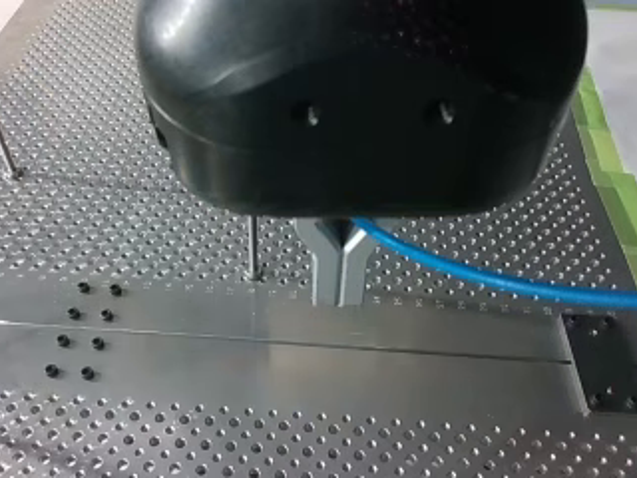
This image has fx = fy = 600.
how far away is pixel (269, 243) from pixel (198, 331)
(Unit: millimeters) 126 millimeters
Give me the direct distance from pixel (124, 130) to pixel (217, 425). (Unit: millimeters) 410 millimeters
Tell me how far it is between pixel (476, 425) and pixel (331, 415). (Unit: millimeters) 118 millimeters
Looking at this photo, what's the depth of pixel (269, 243)? (Unit: millimeters) 621 millimeters
